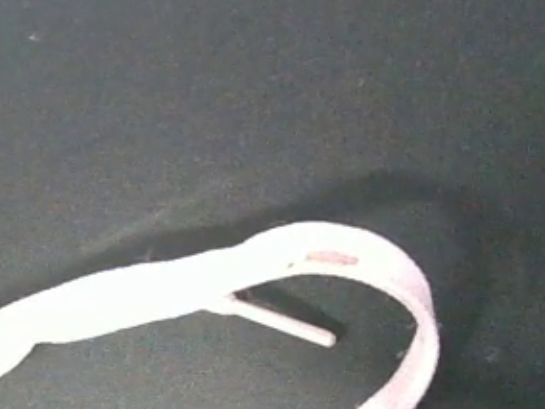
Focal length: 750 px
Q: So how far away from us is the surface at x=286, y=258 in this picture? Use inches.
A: 5.0 in.
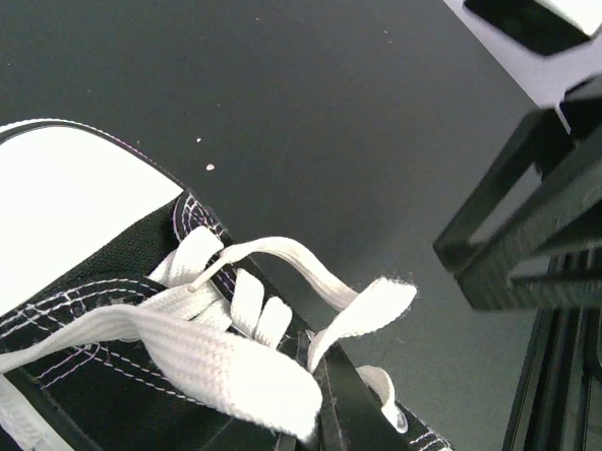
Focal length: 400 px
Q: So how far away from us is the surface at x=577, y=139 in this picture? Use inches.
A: 6.4 in.
